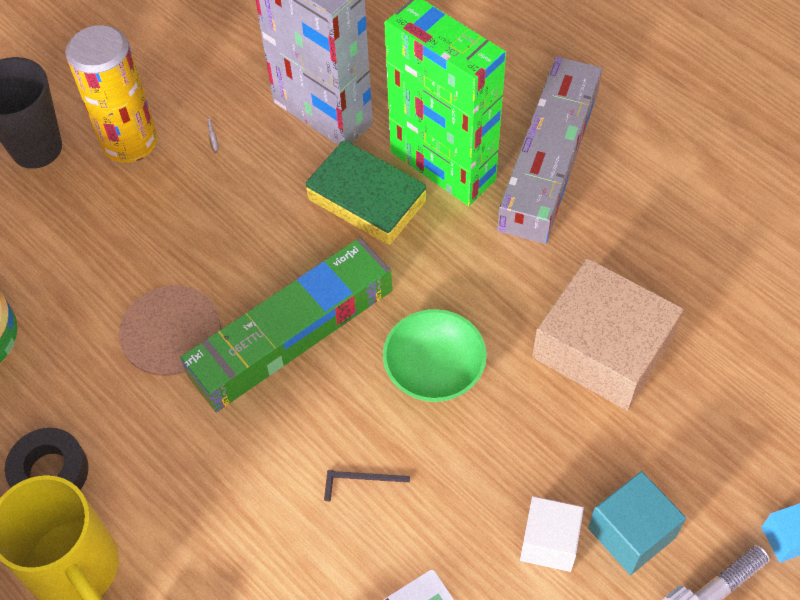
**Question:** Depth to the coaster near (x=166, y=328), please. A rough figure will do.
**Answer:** The z-distance from the camera to the coaster near (x=166, y=328) is 102 centimeters.

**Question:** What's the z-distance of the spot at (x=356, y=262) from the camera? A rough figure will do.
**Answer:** The spot at (x=356, y=262) has a depth from the camera of 101 centimeters.

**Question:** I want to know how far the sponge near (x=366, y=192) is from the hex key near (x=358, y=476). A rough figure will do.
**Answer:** Taking depth into account, the sponge near (x=366, y=192) and the hex key near (x=358, y=476) are 26 centimeters apart.

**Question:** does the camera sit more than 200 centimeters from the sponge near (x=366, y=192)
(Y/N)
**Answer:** N

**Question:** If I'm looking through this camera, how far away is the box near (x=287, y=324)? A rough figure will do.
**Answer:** The box near (x=287, y=324) is at a depth of 98 centimeters.

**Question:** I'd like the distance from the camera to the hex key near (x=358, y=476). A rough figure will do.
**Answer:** The image puts the hex key near (x=358, y=476) at a depth of 95 centimeters.

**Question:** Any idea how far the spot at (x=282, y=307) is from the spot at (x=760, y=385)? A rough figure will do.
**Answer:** From the spot at (x=282, y=307) to the spot at (x=760, y=385) it is 40 centimeters.

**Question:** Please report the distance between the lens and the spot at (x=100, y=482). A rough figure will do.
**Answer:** The spot at (x=100, y=482) appears at a camera distance of 96 centimeters.

